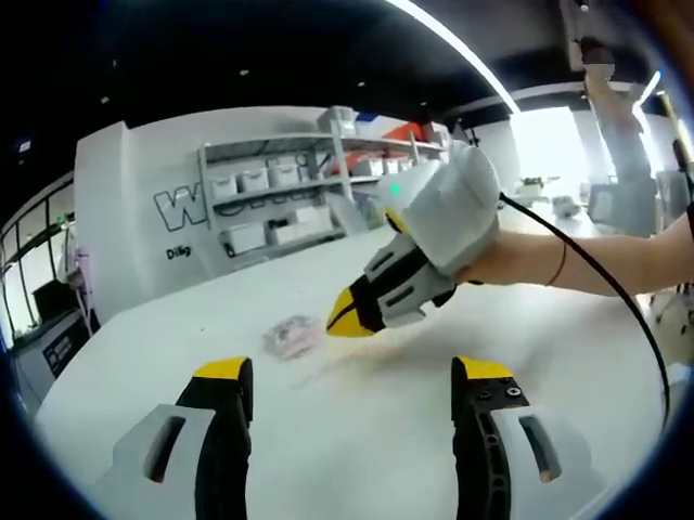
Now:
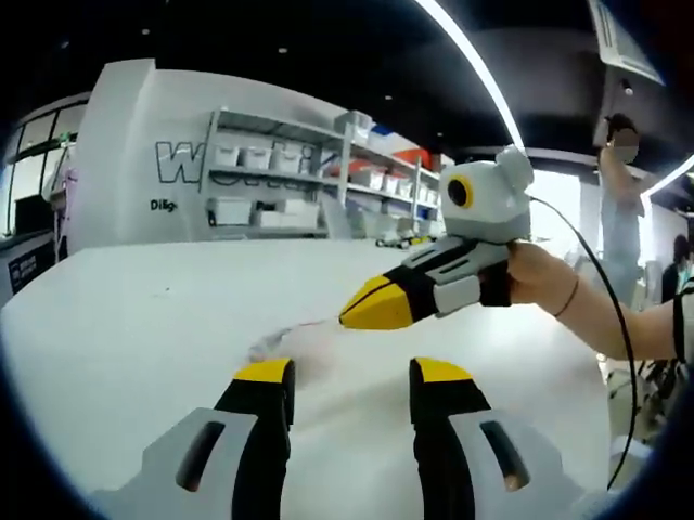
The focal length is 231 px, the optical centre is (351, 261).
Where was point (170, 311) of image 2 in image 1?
[209, 348]
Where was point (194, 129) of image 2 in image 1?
[186, 171]
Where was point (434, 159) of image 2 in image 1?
[426, 130]
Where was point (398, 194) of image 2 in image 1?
[402, 173]
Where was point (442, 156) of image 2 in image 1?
[433, 124]
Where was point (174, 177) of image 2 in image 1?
[181, 222]
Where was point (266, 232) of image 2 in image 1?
[285, 247]
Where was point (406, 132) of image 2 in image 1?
[390, 112]
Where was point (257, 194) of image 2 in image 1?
[266, 214]
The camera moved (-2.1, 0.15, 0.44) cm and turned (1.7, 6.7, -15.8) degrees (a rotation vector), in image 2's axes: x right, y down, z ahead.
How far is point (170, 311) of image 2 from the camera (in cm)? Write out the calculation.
Match in image 1: (209, 348)
Lens distortion: too large to triangulate
Estimated depth ≈ 25.8 cm
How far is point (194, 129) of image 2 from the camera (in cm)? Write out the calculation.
Match in image 1: (186, 171)
Lens distortion: too large to triangulate
Estimated depth ≈ 188.3 cm
